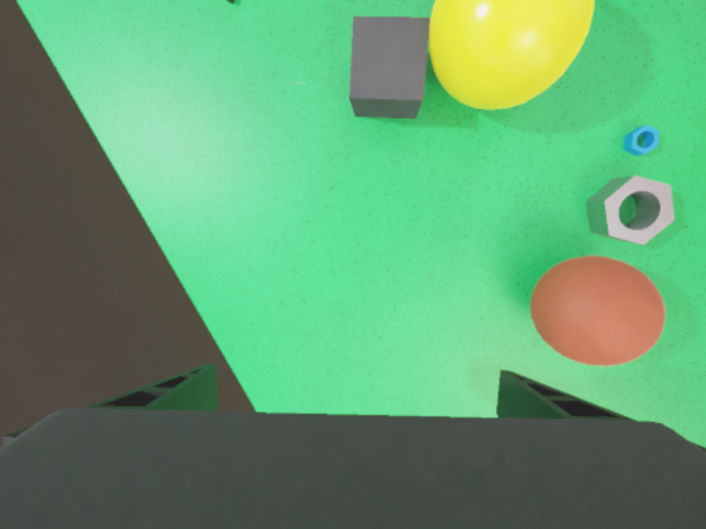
Q1. Give me the depth of the cube at (x=388, y=65). I need it in mm.
A1. 156

Q2. What's the distance to the nut at (x=644, y=215) from the camera position (mm)?
A2. 184

Q3. Is the ball at (x=597, y=310) in excess of 90 mm from the lens? Answer yes or no.
A3. Yes

Q4. Along the viewing direction, how far away is the surface at (x=43, y=327) (mm)?
A4. 309

